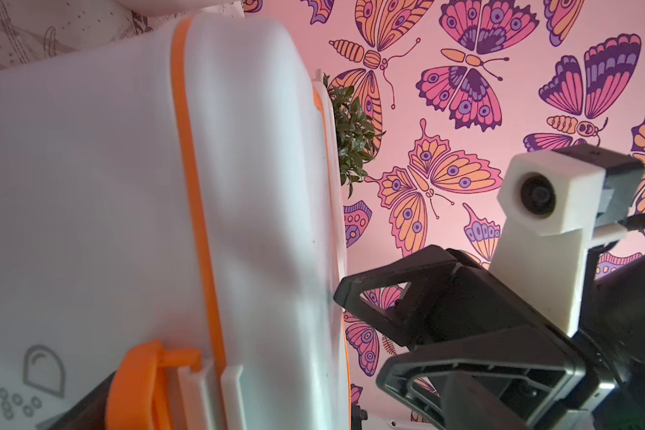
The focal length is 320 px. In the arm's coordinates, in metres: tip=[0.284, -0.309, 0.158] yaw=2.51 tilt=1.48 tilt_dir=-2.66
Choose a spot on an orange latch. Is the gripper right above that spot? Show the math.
Orange latch: at (142, 422)
Going straight down, the gripper lands at: (19, 400)
Gap right in the picture ≈ -0.032 m (as if seen from straight overhead; perspective puts the point's pixel right of the landing spot)
Gap up in the picture ≈ -0.010 m
Picture right, in the arm's axes = (cos(yaw), sin(yaw)) = (cos(2.51), sin(2.51)) = (-0.807, 0.590)
Picture up, in the arm's axes = (-sin(yaw), cos(yaw)) = (-0.590, -0.807)
Move = gap right * picture right + gap up * picture up = -0.032 * (-0.807, 0.590) + (-0.010) * (-0.590, -0.807) = (0.032, -0.011) m
Target = tip + move = (0.284, -0.309) + (0.032, -0.011) = (0.316, -0.320) m
Length of the move = sqrt(0.032^2 + (-0.011)^2) = 0.034 m
Lined up (within 0.02 m)? 0.034 >= 0.02, so no
